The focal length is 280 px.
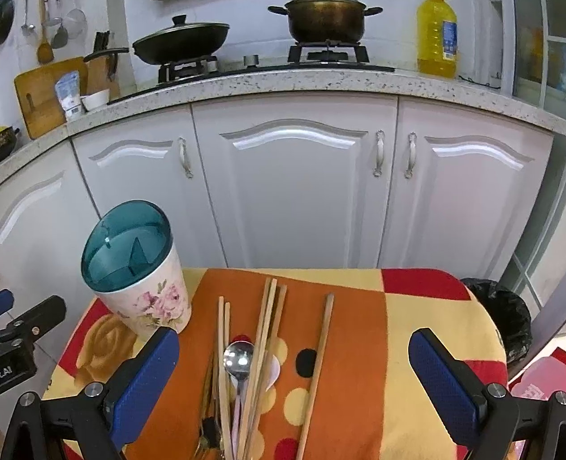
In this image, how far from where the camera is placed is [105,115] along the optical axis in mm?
553

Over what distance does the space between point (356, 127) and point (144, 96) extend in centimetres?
47.5

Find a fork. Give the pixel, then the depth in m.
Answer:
(199, 450), 0.195 m

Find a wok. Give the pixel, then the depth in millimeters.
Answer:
(181, 42), 625 millimeters

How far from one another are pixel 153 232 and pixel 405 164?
1.676ft

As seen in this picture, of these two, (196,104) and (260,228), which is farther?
(260,228)

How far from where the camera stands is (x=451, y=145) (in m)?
0.503

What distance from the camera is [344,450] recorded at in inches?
7.43

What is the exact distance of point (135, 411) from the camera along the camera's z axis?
0.065 metres

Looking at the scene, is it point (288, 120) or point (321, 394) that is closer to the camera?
point (321, 394)

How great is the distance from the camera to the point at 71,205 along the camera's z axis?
668 millimetres

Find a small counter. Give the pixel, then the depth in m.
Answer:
[398,382], 0.239 m

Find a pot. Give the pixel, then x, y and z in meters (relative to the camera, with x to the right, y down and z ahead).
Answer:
(325, 19), at (0.105, -0.555, 0.565)

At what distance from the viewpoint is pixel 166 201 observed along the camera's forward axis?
72.0cm

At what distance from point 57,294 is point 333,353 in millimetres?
798

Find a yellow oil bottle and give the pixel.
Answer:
[437, 35]

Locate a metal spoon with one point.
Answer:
[237,360]

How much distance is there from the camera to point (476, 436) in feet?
0.151

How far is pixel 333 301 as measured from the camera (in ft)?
1.117

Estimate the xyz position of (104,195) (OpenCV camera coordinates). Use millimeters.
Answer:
(-563, -121, 738)

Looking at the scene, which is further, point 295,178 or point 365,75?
point 295,178

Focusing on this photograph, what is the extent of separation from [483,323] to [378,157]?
38.9 centimetres

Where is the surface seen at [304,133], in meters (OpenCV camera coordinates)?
(0.045, -0.205, 0.558)
